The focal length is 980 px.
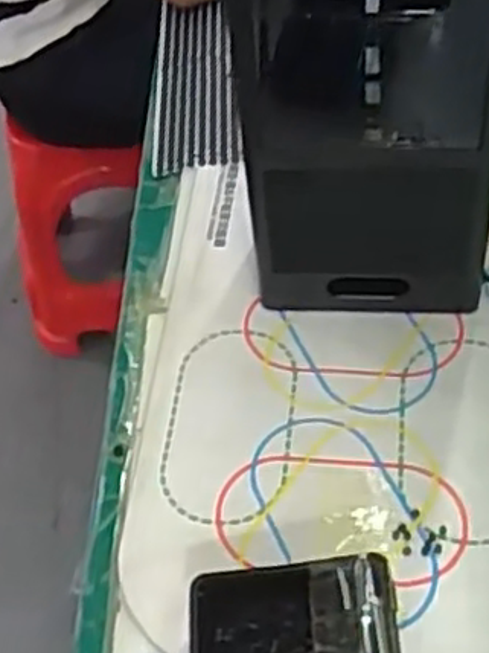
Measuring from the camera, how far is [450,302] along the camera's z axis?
2.822ft

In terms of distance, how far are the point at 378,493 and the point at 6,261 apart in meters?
1.426

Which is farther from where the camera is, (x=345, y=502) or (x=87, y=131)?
(x=87, y=131)

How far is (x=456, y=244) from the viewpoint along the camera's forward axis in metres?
0.795

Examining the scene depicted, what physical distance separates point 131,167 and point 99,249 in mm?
468

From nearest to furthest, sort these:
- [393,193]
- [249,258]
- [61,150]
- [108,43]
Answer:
[393,193] → [249,258] → [108,43] → [61,150]

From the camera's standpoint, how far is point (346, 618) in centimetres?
64.9

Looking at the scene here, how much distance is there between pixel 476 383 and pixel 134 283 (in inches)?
13.17

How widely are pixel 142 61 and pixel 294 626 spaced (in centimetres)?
88.3

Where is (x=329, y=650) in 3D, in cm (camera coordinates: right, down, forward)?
(5.6, 21.2, 64.1)

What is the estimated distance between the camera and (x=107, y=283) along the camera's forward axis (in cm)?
168.2

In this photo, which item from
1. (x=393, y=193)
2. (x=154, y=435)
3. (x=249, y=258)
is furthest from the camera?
(x=249, y=258)

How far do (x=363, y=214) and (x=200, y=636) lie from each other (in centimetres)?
34.3

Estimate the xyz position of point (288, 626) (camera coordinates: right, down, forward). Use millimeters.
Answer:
(30, 204, 665)

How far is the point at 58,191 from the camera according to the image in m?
1.562

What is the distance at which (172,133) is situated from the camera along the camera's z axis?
128.7 centimetres

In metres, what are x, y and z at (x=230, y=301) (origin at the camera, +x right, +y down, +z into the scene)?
(-0.013, -0.023, 0.905)

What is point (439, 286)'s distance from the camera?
0.844 meters

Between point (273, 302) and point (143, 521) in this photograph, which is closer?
point (143, 521)

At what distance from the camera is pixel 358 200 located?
762mm

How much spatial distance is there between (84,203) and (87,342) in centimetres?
35.3

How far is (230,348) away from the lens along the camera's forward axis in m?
0.875
